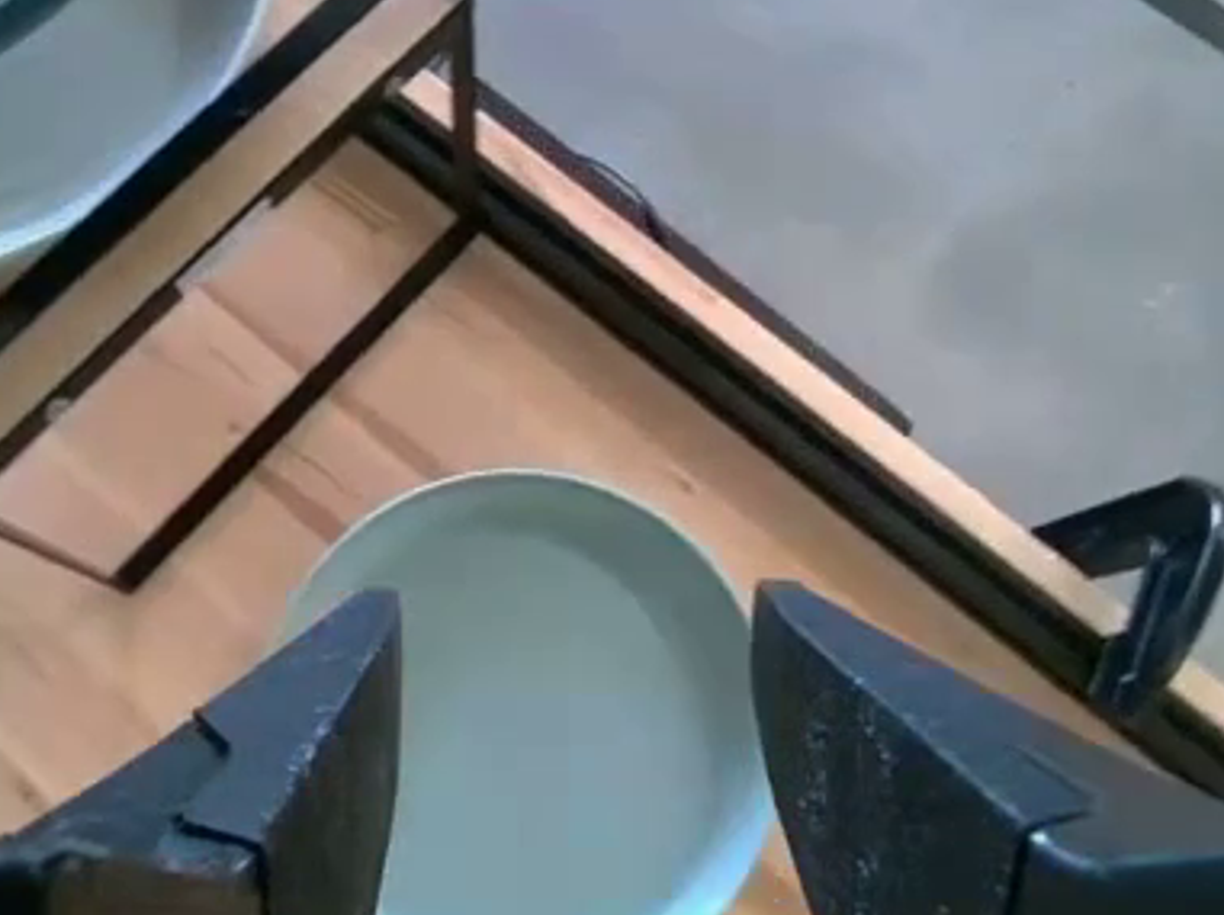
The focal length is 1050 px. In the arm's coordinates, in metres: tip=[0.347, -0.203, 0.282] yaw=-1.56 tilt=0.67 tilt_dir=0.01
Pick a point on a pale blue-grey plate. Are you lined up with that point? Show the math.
Pale blue-grey plate: at (515, 723)
Where the gripper would land if lowered straight down: (513, 743)
Gap right in the picture ≈ 0.001 m
Gap up in the picture ≈ 0.007 m
Picture right, in the arm's axes = (cos(yaw), sin(yaw)) = (cos(-1.56), sin(-1.56)) = (0.011, -1.000)
Picture up, in the arm's axes = (-sin(yaw), cos(yaw)) = (1.000, 0.011)
Move = gap right · picture right + gap up · picture up = 0.001 · (0.011, -1.000) + 0.007 · (1.000, 0.011) = (0.007, -0.001) m
New position = tip + move = (0.347, -0.203) + (0.007, -0.001) = (0.354, -0.204) m
Length of the move = √(0.007² + (-0.001)²) = 0.007 m
Lined up (within 0.02 m)? 0.007 < 0.02, so yes
